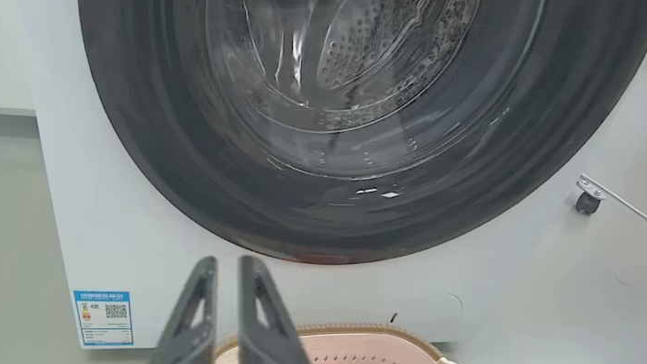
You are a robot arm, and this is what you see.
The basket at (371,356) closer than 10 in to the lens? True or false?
false
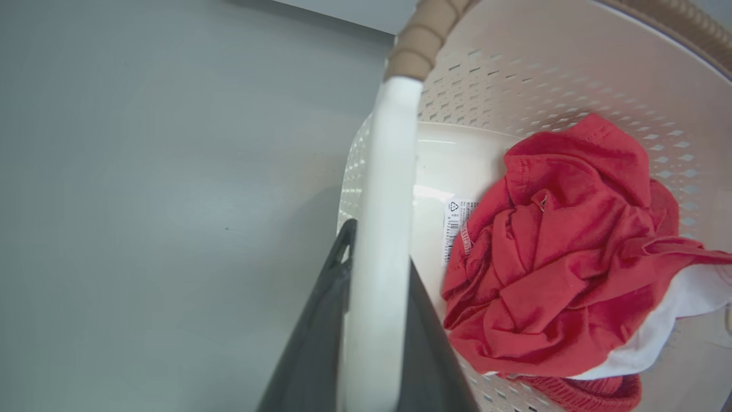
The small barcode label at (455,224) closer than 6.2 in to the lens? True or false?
false
